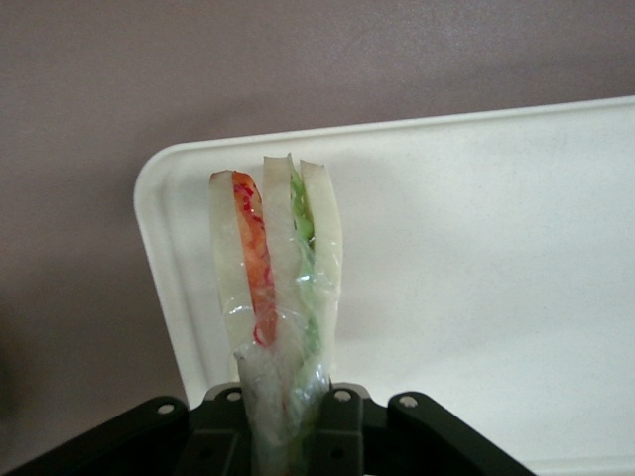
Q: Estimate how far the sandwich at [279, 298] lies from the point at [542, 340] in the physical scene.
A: 193 mm.
